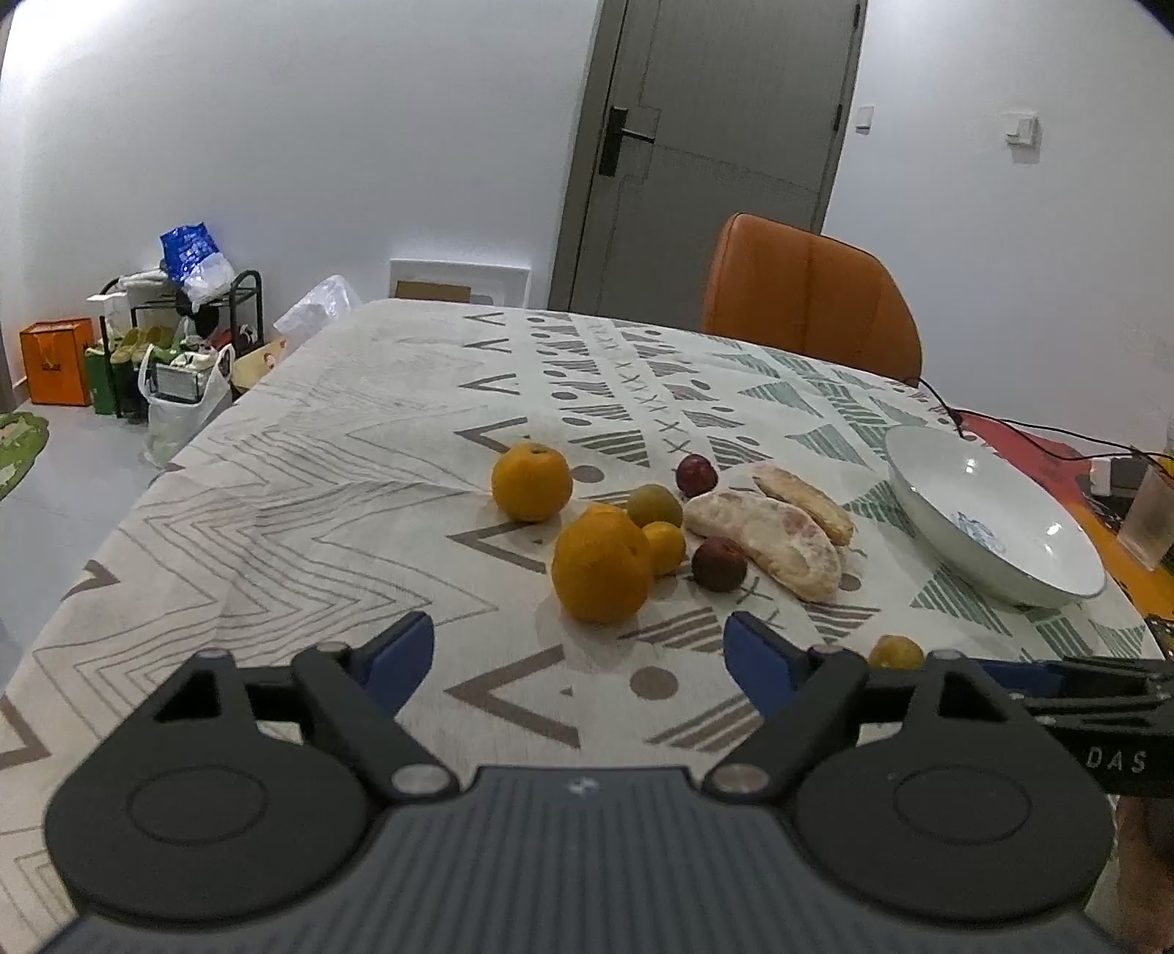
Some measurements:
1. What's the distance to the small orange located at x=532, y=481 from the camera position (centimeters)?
About 24.5 centimeters
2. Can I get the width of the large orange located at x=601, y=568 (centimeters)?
About 3.8 centimeters
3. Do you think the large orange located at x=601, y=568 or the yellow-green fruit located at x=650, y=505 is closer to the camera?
The large orange
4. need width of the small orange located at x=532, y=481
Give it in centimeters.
About 3.7 centimeters
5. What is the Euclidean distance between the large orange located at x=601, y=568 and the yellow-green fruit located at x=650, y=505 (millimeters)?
About 68 millimeters
